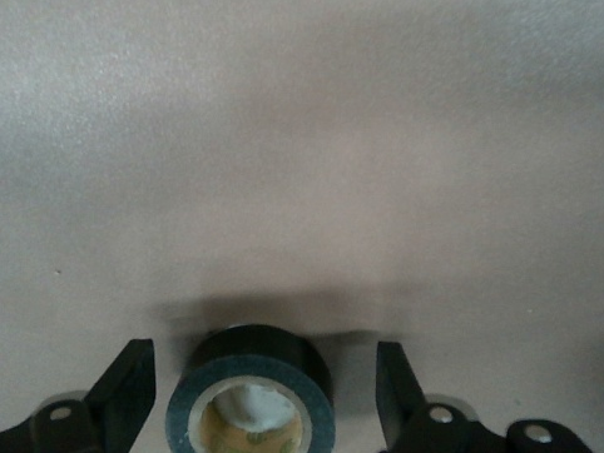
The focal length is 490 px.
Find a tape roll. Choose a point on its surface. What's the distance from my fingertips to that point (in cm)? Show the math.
Where the fingertips would meet: at (264, 381), depth ~ 16.4 cm
Tape roll: at (249, 418), depth ~ 15.7 cm
Forward = object depth - fingertip depth = 15.7 - 16.4 = -0.7 cm
Right of the fingertips ~ -0.4 cm
Down from the fingertips ~ 0.9 cm
Total distance = sqrt(forward**2 + right**2 + down**2) = sqrt((-0.7)**2 + (-0.4)**2 + 0.9**2) = 1.2 cm
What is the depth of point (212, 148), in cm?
14.0
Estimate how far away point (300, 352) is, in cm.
14.3
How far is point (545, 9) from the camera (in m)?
0.125
